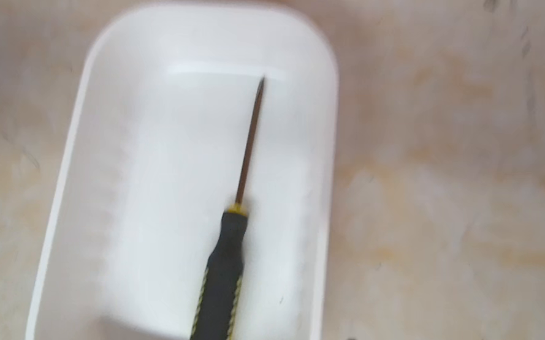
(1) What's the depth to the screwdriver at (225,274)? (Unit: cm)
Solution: About 26.8 cm.
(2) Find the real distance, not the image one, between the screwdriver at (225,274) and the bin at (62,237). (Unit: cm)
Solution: I'd say 10.4 cm.
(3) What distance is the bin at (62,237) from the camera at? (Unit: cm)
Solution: 24.6 cm, roughly.
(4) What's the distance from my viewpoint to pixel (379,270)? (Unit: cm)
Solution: It's about 28.4 cm away.
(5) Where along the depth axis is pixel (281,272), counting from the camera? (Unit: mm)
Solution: I'd say 287 mm.
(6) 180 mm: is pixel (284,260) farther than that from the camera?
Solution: Yes.
